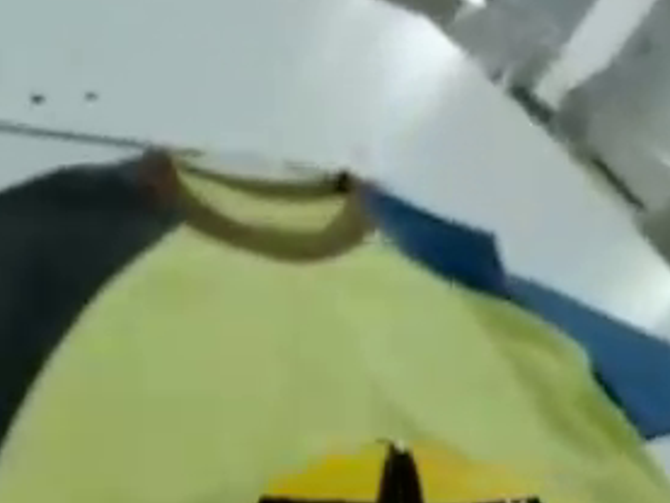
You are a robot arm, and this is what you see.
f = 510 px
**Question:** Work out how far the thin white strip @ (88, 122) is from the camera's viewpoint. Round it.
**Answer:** About 25 centimetres.

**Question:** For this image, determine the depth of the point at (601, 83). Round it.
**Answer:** 396 centimetres or so.

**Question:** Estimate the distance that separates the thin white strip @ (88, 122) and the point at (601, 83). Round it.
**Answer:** ~469 centimetres

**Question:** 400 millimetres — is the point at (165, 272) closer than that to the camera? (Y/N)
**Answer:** Y.

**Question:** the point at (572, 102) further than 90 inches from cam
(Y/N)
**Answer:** Y.

